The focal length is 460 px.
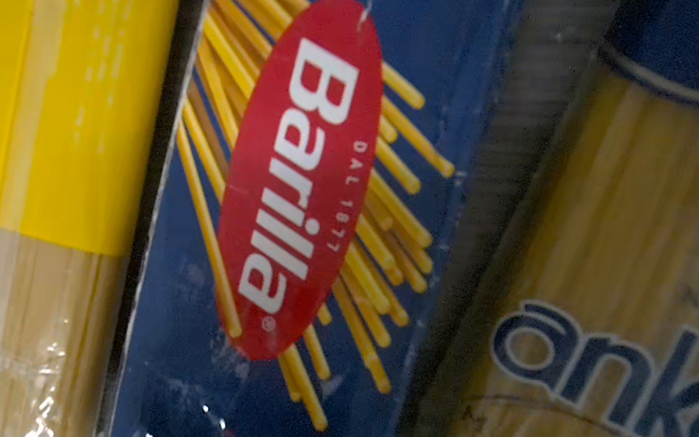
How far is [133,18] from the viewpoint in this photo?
0.386 ft

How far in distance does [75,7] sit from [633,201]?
14.4 centimetres

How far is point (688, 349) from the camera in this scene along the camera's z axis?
0.119 m

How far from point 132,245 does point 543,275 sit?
107mm

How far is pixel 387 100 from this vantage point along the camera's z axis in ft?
0.372

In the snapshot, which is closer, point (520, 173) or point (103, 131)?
point (103, 131)

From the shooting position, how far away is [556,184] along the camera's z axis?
13.0cm

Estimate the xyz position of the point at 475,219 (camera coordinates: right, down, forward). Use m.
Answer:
(0.033, 0.001, 0.146)

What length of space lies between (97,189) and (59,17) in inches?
1.87

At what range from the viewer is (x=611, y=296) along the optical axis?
0.120 meters

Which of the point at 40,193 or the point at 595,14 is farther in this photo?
the point at 595,14

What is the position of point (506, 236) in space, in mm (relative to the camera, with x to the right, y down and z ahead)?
(39, 5, 140)

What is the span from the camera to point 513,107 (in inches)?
5.80

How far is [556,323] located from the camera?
12.0cm

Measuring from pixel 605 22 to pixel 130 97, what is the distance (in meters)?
0.129

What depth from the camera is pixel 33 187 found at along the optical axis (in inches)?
4.41

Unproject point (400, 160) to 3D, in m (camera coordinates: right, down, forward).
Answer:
(0.010, -0.012, 0.114)

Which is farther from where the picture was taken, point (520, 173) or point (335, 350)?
point (520, 173)

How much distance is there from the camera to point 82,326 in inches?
4.52

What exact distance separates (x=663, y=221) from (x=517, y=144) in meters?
0.038

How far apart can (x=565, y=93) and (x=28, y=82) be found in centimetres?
15.0
